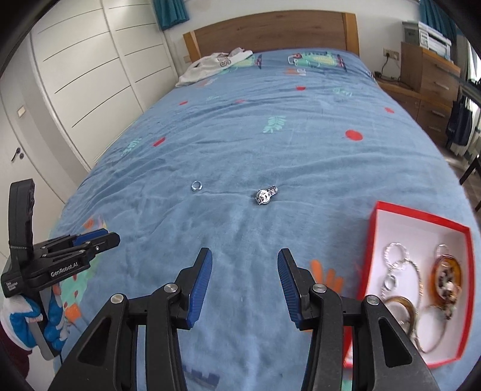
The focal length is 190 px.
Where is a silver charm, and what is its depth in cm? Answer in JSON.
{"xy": [263, 197], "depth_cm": 28.8}
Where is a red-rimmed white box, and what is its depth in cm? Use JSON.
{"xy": [388, 224], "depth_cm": 20.9}
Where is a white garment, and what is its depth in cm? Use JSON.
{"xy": [209, 65], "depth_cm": 107.4}
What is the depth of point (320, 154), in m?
0.331
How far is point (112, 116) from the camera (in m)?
0.999
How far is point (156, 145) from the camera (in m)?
0.500
